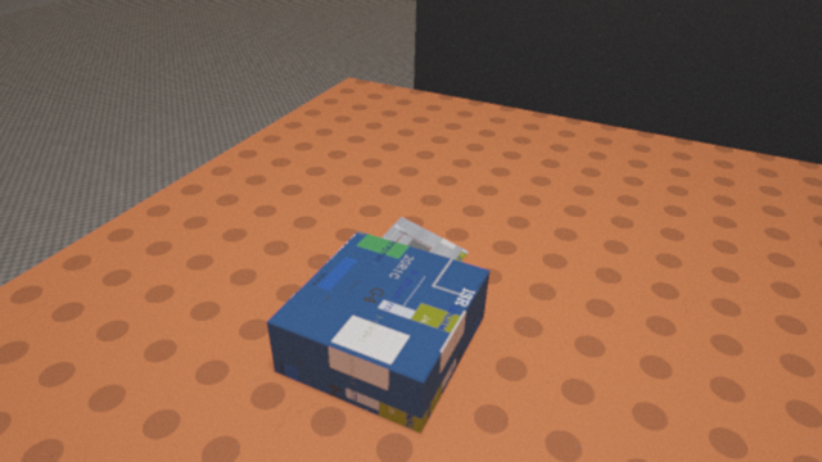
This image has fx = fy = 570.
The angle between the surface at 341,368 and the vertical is 0°.
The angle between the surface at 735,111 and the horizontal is 90°.
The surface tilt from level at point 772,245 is 0°.
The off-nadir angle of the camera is 56°.
